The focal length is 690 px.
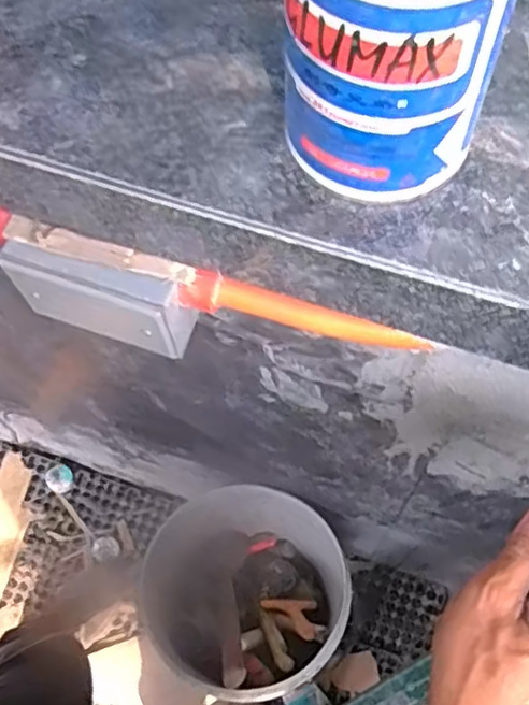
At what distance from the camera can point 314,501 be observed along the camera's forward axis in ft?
3.337

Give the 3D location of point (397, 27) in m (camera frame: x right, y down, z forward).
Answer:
(0.052, -0.124, 0.278)

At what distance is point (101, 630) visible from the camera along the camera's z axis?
125.5cm

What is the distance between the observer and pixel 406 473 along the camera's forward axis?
734mm

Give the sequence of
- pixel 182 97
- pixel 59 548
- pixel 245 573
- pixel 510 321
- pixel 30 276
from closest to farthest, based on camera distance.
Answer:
pixel 510 321
pixel 182 97
pixel 30 276
pixel 245 573
pixel 59 548

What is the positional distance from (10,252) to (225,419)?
1.261 ft

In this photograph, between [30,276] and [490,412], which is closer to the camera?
[30,276]

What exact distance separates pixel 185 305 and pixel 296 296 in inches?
3.08

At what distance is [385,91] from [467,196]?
90 millimetres

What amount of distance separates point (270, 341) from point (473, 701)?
0.316 meters

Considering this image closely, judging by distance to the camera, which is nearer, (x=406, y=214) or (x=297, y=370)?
(x=406, y=214)

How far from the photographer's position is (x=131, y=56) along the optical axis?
1.381ft

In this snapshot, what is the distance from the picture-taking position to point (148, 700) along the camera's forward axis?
1.201m

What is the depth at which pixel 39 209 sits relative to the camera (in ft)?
1.448

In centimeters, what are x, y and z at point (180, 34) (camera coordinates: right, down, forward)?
(-4.9, -18.4, 42.8)

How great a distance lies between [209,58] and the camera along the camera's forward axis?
1.375ft

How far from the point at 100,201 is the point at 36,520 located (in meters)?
1.129

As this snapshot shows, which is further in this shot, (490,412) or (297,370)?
(297,370)

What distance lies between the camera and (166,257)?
0.437 m

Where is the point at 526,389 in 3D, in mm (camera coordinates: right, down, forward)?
(178, 26, 462)

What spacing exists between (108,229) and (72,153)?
0.055 metres

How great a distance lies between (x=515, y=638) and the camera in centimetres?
31.3

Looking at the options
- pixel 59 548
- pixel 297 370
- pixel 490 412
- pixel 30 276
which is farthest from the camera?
pixel 59 548
